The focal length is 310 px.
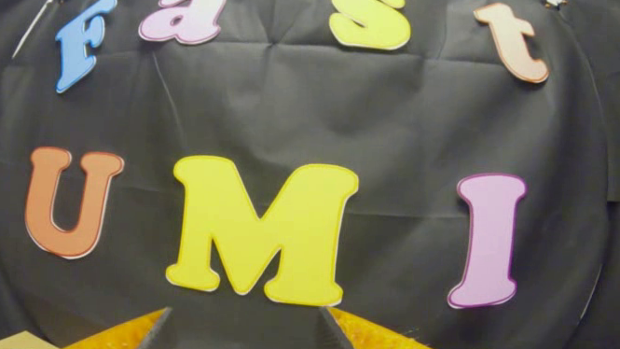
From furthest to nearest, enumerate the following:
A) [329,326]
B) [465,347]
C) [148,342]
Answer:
[465,347] → [329,326] → [148,342]

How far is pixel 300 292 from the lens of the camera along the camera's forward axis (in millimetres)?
512

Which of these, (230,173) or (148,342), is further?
(230,173)

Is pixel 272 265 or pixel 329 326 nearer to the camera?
pixel 329 326

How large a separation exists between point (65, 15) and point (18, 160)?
1.941ft

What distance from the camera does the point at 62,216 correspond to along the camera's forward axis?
0.520 metres

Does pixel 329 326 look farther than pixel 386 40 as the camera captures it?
No

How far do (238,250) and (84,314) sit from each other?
455mm

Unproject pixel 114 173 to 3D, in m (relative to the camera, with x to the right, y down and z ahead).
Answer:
(-0.416, -0.005, 0.539)

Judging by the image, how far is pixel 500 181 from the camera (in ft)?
1.690

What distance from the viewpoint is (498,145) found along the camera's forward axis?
1.754 feet

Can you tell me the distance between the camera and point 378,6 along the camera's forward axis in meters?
0.591

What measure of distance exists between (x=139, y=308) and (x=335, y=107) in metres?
0.623

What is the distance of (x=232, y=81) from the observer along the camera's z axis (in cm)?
56.0

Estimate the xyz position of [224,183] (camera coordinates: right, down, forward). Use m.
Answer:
(-0.158, 0.019, 0.536)

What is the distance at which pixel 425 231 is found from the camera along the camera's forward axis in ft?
1.701

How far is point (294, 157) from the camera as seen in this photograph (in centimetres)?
54.2

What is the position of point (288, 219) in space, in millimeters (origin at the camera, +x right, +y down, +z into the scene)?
(-37, 92, 529)

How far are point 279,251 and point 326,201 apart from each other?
13.5 centimetres

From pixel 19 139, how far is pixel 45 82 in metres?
0.210

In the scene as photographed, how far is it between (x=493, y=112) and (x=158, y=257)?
0.782m

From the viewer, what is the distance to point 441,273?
504mm

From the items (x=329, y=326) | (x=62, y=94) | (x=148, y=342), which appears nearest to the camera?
(x=148, y=342)
